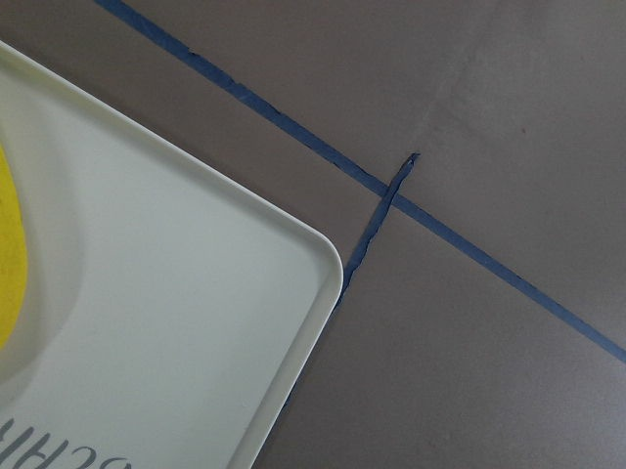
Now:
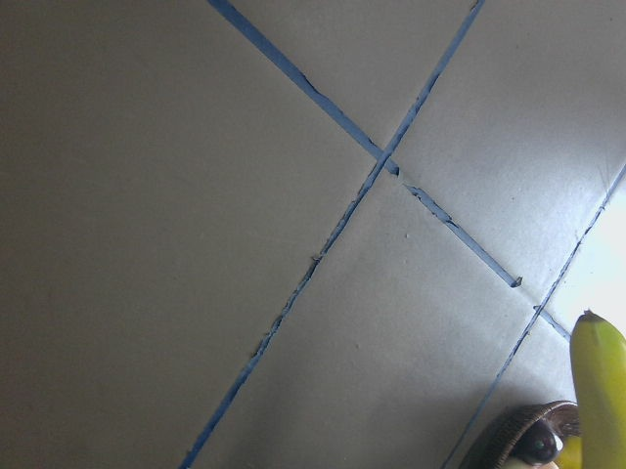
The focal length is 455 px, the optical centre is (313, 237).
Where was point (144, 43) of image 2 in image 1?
[533, 367]
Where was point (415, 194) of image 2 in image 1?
out of view
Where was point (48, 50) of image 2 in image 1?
[481, 390]
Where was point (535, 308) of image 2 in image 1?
out of view
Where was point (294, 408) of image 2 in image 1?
out of view
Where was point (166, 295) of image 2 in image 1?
out of view
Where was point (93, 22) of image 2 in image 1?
[505, 363]
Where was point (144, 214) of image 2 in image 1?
out of view
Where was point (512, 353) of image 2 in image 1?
out of view
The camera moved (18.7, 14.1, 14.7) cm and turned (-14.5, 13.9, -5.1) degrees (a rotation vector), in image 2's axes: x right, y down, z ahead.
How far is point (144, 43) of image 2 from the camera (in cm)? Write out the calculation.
In image 1: (533, 367)
Lens distortion: small
With the camera's turn undone = (533, 367) rotated by (14.5, -13.9, 5.1) degrees = (397, 255)
Disparity in x = 397 - 144 = 253 px
Pixels from centre = 397 - 313 = 84 px
Depth = (focal length * move right - pixels from centre * move ahead) / disparity = (455 * 18.7 - 84 * 14.7) / 253 = (8508.5 - 1234.8) / 253 = 7273.7 / 253 = 28.7 cm
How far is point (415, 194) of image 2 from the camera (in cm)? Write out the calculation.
In image 1: out of view, so can't triangulate
Estimated depth ≈ 45.3 cm
